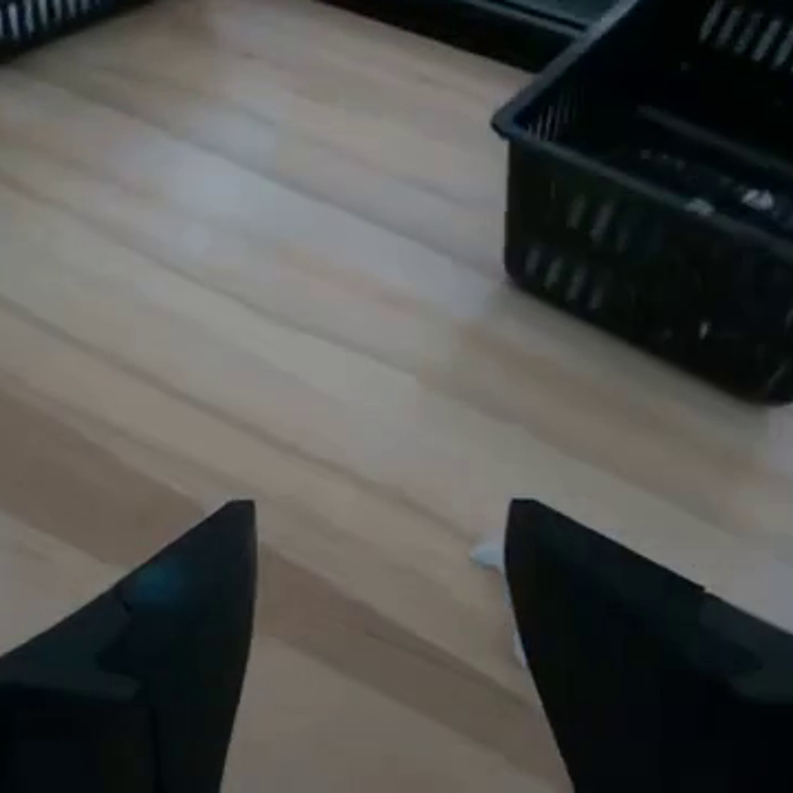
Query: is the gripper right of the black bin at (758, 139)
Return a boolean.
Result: False
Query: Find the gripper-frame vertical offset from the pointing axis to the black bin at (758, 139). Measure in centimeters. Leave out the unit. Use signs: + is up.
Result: 5.3
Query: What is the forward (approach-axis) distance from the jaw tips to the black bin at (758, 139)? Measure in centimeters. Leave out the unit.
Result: 19.4
